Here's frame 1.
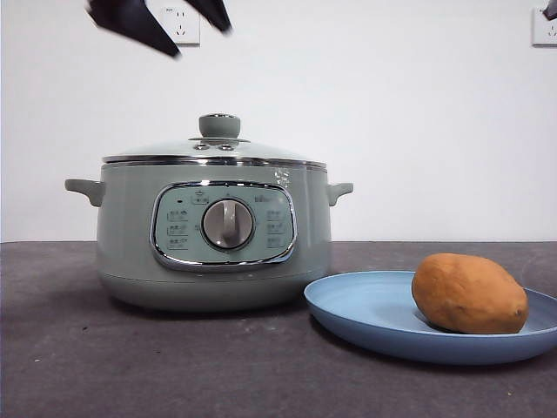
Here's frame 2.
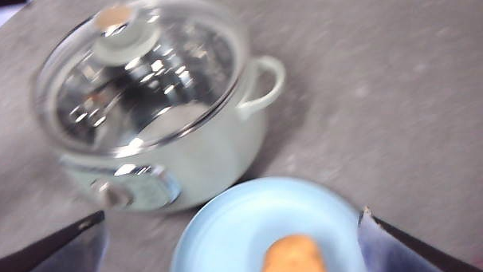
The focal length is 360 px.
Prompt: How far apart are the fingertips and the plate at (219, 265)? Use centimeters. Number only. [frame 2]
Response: 26.2

